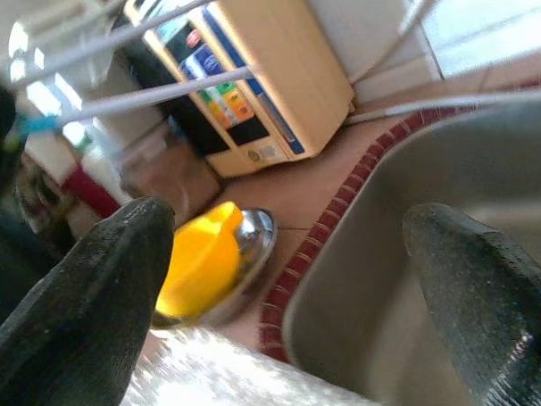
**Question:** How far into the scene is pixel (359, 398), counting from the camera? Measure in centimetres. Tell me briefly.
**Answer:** Pixel (359, 398) sits about 17.1cm away.

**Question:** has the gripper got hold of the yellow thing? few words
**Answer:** no, fingers are open

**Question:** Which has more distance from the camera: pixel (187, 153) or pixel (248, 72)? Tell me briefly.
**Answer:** I'd go with pixel (187, 153).

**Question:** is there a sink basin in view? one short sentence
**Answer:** Yes, there's a grey sink basin on the right.

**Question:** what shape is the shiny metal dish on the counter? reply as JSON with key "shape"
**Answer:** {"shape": "round"}

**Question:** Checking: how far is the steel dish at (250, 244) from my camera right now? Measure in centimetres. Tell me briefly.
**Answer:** About 34.0cm from the camera.

